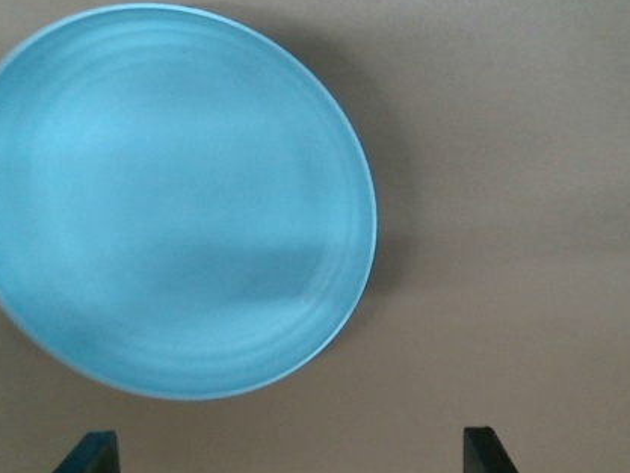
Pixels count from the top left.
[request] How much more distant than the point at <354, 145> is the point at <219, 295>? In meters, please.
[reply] 0.043 metres
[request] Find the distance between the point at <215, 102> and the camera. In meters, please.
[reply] 0.280 metres
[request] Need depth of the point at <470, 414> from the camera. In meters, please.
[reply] 0.342 metres
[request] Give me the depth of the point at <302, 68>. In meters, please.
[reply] 0.261 metres
